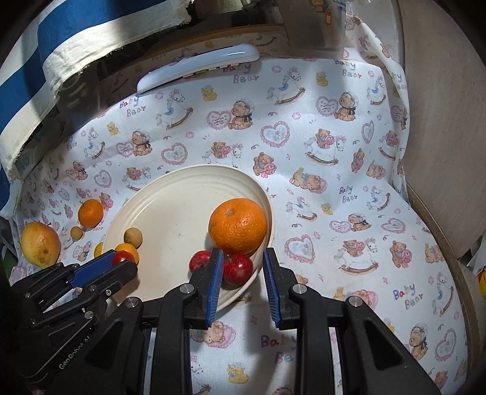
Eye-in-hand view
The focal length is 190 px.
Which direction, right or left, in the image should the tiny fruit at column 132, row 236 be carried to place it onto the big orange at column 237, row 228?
Right
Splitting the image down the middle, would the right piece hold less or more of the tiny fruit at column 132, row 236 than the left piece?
Less
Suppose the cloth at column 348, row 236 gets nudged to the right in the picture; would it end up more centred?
No
